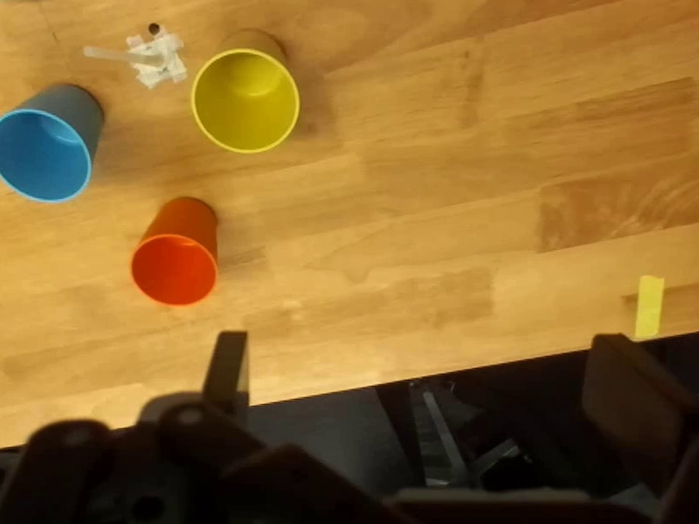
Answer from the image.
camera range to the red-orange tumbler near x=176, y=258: 58 cm
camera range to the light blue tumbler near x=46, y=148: 53 cm
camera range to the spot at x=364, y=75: 53 cm
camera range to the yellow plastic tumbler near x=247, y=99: 53 cm
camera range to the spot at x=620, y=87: 56 cm
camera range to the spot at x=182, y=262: 58 cm
